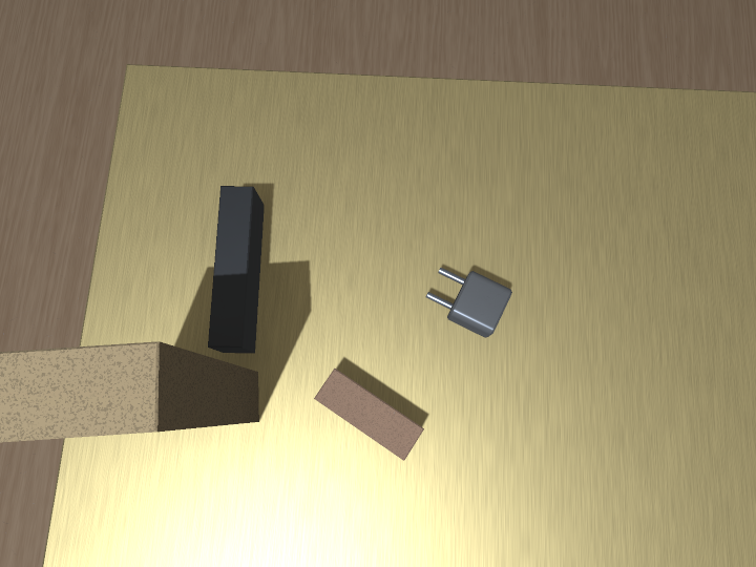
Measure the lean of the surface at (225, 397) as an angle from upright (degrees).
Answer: 0°
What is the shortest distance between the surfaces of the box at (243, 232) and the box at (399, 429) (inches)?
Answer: 2.1 in
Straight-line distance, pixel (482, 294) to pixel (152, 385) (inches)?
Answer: 8.7 in
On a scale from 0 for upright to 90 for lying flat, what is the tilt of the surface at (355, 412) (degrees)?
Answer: 90°
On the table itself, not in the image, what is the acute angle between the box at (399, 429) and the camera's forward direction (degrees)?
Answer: 55°
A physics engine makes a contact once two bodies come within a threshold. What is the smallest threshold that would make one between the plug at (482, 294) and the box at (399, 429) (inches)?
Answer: 2.8 in
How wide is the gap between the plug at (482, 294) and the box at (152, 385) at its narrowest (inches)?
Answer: 4.9 in
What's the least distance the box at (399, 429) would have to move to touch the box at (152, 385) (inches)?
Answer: 1.5 in
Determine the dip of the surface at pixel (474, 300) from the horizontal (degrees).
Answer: 0°
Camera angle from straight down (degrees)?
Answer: 13°
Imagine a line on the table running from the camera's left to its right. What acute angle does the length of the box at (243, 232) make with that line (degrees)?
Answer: 89°
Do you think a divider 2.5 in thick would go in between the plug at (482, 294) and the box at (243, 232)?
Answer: yes
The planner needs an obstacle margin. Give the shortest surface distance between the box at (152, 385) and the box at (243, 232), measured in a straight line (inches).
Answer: 0.5 in
